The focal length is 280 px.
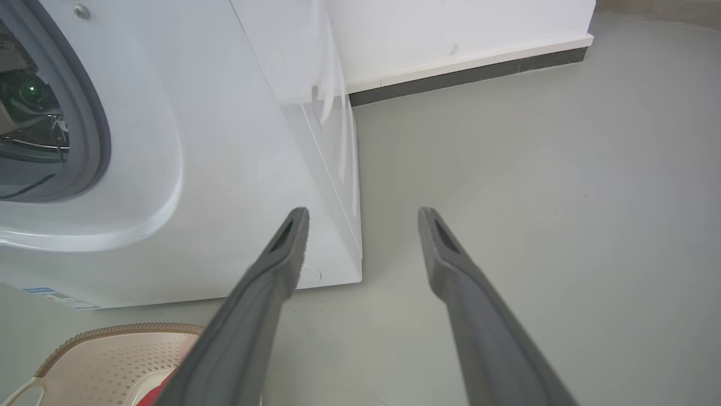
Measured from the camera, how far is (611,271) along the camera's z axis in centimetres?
41.9

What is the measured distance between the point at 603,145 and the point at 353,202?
0.545 meters

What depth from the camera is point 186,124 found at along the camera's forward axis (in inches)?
8.50

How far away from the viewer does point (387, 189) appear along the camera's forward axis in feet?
2.064

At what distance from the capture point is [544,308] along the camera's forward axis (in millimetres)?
409

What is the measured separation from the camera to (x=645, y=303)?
1.246ft

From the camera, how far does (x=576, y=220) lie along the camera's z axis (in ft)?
1.589

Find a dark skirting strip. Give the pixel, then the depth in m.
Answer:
[467, 74], 0.795 m

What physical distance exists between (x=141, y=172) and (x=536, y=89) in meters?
0.872

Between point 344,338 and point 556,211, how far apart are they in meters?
0.440

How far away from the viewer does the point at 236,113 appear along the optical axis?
21.1 cm

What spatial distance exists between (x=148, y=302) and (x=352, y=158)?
1.586 ft

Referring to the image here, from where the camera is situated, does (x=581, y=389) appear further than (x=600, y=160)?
No

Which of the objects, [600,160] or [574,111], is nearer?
[600,160]

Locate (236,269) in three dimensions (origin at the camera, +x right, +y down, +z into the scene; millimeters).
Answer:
(-180, 106, 411)

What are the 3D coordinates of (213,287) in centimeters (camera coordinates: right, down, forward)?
(-23.8, 14.8, 45.8)

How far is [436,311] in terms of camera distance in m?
0.441

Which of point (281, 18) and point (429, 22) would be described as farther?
point (429, 22)
